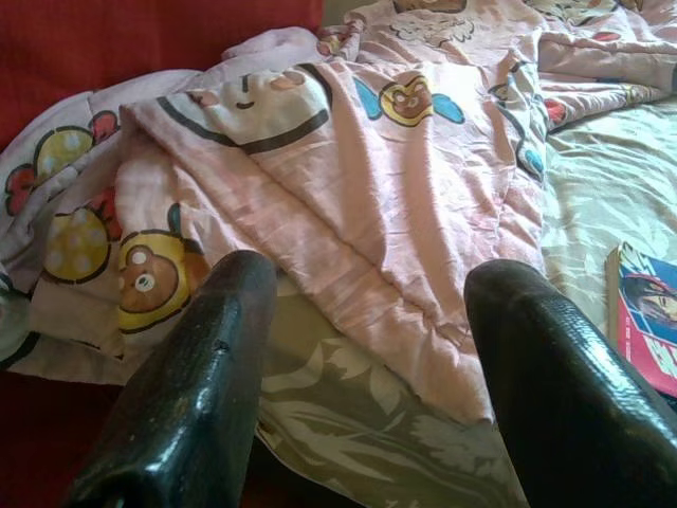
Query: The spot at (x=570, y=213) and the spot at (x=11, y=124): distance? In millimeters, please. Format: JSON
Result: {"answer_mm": 544}
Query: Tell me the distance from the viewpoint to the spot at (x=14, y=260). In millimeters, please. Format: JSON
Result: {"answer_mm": 352}
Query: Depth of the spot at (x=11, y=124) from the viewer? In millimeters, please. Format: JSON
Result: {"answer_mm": 374}
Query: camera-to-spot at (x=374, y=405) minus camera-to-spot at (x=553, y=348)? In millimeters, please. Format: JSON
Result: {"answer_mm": 277}
